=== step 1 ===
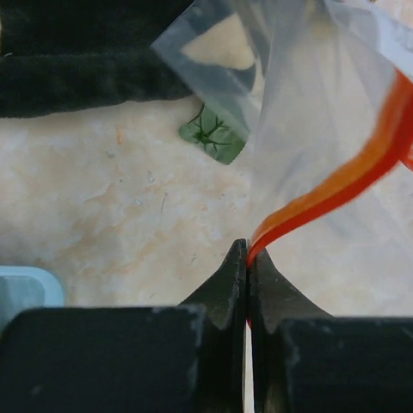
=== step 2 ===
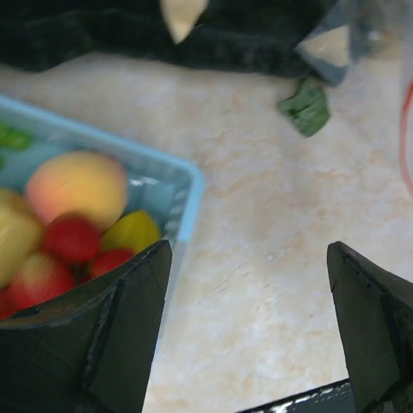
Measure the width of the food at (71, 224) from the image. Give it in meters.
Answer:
About 0.040 metres, judging by the image.
